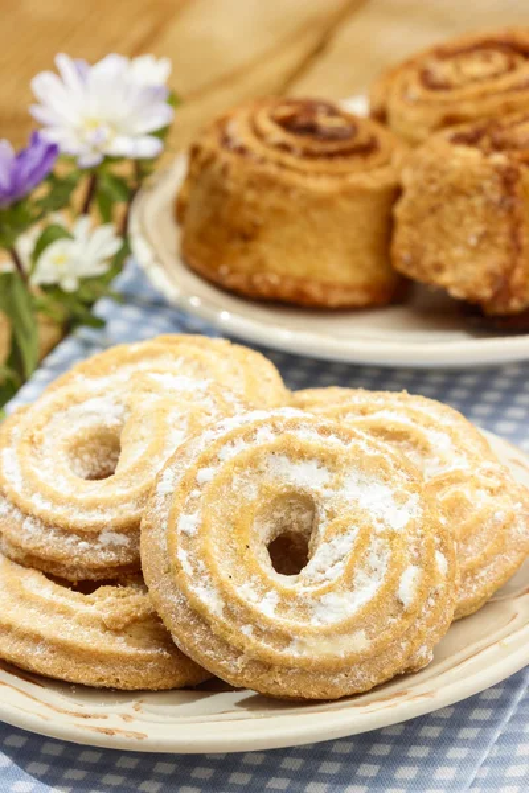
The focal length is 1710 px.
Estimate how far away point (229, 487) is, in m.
0.342
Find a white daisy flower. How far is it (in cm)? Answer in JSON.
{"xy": [103, 107], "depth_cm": 48.2}
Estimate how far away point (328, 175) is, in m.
0.483
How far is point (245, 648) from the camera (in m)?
0.328
